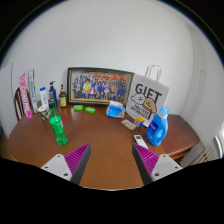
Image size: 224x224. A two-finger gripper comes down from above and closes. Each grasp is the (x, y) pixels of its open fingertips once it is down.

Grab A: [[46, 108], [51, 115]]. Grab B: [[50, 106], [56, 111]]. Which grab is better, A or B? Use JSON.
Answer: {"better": "B", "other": "slips"}

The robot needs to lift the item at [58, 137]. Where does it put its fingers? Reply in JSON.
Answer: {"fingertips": [[44, 110], [60, 108]]}

